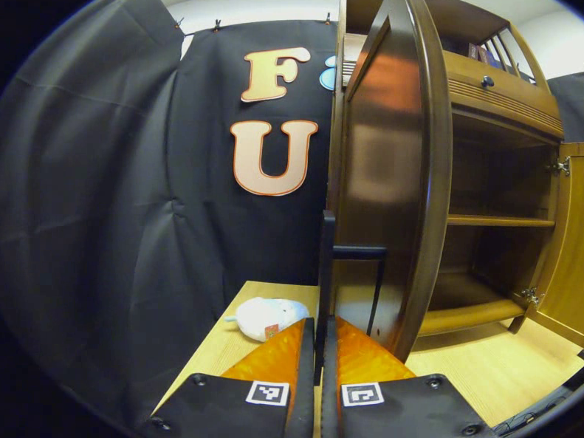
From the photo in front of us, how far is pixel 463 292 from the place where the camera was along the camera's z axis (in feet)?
1.792

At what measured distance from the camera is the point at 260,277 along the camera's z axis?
0.954 metres

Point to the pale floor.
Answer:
(500, 371)

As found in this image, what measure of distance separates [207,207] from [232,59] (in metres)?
0.744

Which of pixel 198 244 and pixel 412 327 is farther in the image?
pixel 198 244

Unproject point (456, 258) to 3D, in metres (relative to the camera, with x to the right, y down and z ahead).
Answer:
(0.570, 0.167, 0.672)

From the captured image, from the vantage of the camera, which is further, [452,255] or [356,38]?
[452,255]

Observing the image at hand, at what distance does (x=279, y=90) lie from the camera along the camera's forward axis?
0.789 m

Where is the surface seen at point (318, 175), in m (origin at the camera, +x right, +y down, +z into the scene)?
(0.093, -0.176, 0.822)

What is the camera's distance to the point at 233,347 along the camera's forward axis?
0.477 m

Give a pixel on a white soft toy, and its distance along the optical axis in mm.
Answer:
(264,316), 514 mm

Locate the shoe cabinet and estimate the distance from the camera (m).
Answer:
(500, 101), 0.264 m

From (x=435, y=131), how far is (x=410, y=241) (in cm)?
6.7

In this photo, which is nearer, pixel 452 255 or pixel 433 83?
pixel 433 83

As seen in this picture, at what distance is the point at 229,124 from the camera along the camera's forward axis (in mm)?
834

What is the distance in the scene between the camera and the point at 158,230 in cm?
78.0

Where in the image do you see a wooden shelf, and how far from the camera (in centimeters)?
[492, 221], 31.7 centimeters

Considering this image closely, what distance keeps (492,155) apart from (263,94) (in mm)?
875

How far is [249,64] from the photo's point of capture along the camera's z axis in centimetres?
79.1

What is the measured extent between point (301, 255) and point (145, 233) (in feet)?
1.961

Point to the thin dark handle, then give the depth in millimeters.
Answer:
[328,267], 120 millimeters

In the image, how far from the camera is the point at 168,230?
816mm
